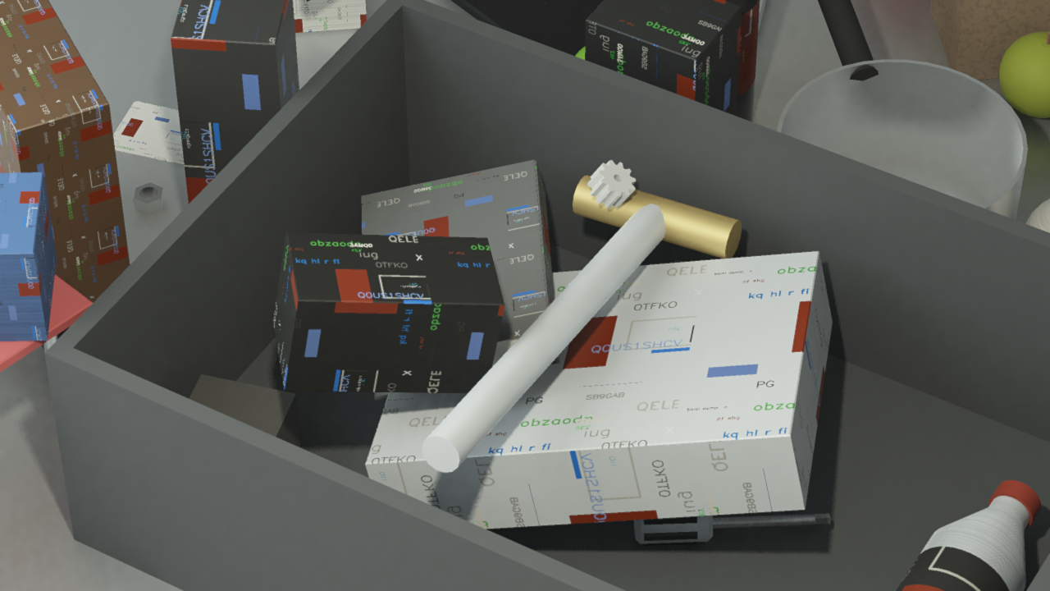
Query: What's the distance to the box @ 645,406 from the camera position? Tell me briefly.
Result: Roughly 195 centimeters from the viewpoint.
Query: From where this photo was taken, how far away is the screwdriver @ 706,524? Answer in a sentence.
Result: That's 202 centimeters.
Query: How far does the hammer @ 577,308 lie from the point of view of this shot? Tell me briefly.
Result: Maybe 198 centimeters.
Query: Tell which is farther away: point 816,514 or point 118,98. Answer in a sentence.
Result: Point 118,98 is the farther one.
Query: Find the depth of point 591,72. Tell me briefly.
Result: 210 centimeters or so.
